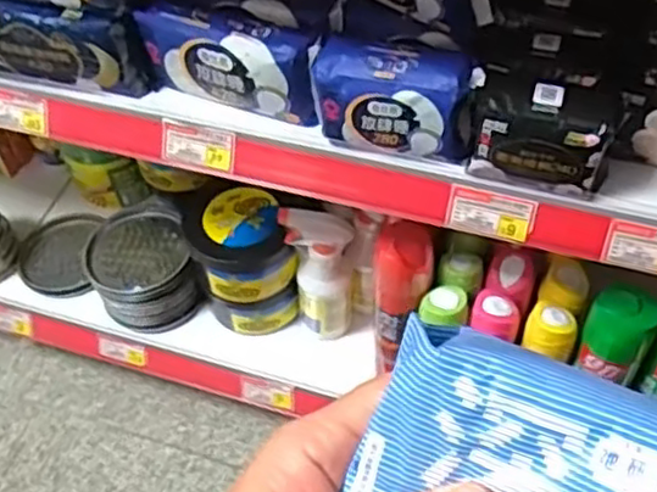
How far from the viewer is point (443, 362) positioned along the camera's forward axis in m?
0.21

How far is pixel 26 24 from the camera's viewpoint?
716 mm

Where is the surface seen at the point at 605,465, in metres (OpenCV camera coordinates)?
(0.069, 0.055, 0.194)

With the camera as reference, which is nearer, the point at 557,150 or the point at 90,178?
the point at 557,150

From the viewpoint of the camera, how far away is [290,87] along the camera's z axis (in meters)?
0.67

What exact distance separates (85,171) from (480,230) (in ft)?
2.17

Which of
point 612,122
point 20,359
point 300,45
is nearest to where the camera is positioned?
point 612,122

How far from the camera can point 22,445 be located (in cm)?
109.5

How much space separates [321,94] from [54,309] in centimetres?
63.1

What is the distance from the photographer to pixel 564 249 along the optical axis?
0.66 m

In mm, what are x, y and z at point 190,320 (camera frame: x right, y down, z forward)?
(-186, 101, 1066)

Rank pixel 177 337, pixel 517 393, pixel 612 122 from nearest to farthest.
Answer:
pixel 517 393 < pixel 612 122 < pixel 177 337

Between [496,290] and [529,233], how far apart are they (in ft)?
0.53

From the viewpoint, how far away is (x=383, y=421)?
0.728 ft

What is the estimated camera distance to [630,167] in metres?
0.66

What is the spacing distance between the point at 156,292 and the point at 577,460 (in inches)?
34.06

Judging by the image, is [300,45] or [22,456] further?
[22,456]

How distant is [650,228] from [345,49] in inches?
11.32

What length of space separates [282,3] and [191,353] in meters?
0.54

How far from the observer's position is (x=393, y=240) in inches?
30.96

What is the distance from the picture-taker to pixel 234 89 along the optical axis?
69.9cm

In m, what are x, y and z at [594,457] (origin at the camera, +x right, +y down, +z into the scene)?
(0.067, 0.053, 0.196)

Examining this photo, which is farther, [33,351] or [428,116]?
[33,351]
